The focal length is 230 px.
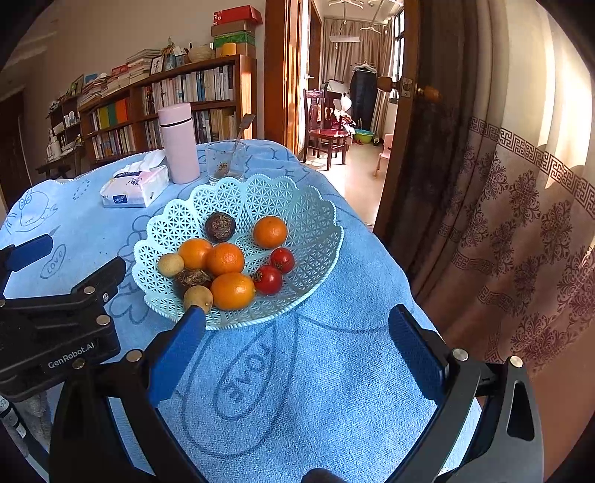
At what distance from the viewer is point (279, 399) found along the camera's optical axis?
14.3cm

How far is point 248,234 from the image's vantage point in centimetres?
29.0

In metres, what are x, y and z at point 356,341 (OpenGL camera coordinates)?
(0.052, -0.082, -0.174)

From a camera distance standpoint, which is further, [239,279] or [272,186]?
[272,186]

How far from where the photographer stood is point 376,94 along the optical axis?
11.741 feet

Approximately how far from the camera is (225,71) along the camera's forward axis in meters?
0.933

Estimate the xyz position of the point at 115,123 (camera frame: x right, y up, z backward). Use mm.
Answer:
(-1403, 940, -1189)

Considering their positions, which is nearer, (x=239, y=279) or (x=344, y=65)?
(x=239, y=279)

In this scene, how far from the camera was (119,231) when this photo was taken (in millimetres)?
288

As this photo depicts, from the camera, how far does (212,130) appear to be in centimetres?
116.6

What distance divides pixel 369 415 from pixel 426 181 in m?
0.965

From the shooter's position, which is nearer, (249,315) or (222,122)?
(249,315)

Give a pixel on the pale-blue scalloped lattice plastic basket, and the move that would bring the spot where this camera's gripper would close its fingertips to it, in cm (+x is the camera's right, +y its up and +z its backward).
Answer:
(308, 256), offset (1.3, 2.3, -10.9)

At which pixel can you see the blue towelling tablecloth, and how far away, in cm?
(334, 371), 15.9 cm

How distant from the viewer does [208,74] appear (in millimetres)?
949

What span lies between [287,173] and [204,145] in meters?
0.269

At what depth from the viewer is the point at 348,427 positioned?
0.119 m

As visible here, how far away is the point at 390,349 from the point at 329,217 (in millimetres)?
142

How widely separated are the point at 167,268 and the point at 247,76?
46.05 inches
